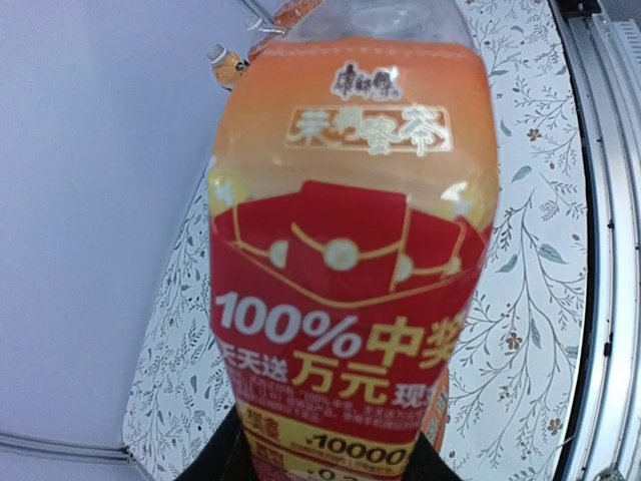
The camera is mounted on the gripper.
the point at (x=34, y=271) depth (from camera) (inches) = 18.4
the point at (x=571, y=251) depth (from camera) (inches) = 10.7
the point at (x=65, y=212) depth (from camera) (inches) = 20.3
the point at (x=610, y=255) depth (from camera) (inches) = 9.7
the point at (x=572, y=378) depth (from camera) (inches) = 9.0
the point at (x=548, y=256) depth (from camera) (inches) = 11.2
